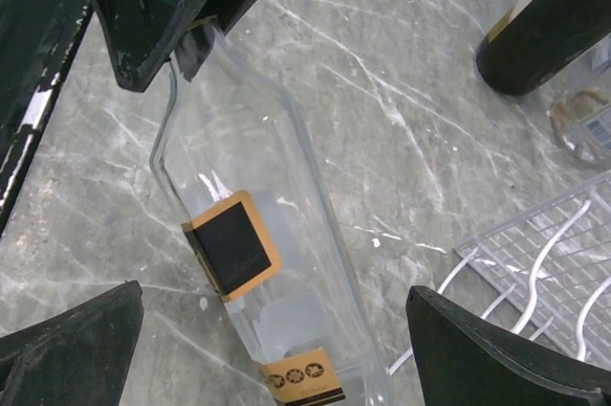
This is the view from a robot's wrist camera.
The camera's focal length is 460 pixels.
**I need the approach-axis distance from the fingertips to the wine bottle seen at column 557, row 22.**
0.296 metres or so.

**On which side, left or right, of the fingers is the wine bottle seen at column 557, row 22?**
Should be right.

